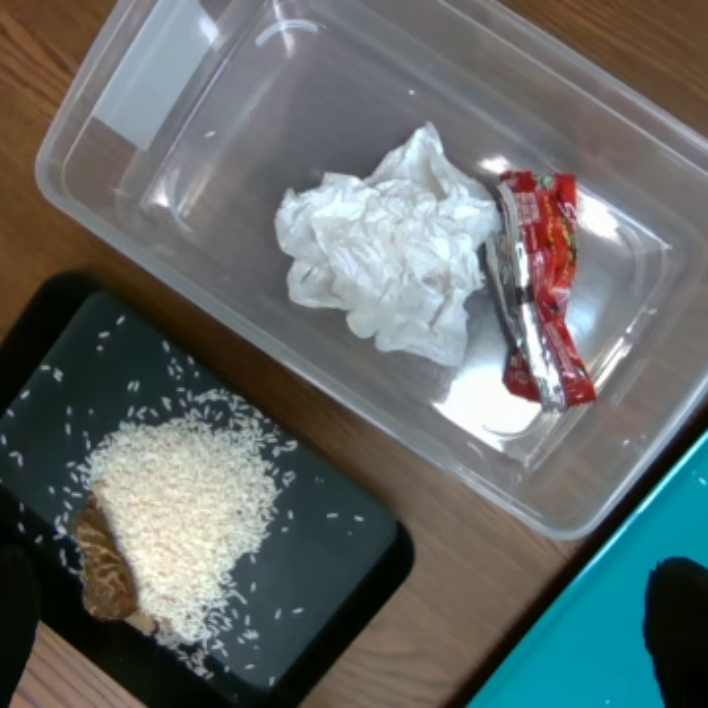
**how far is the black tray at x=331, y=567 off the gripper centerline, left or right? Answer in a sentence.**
The TCP must translate sideways to align with the black tray, by 0.9 centimeters to the left.

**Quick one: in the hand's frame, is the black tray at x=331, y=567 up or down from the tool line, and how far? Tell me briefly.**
The gripper should go 22.9 centimeters down.

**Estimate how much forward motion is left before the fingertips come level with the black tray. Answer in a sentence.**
The forward distance from the fingertips along the gripper's pointing direction to the black tray is 23.6 centimeters.

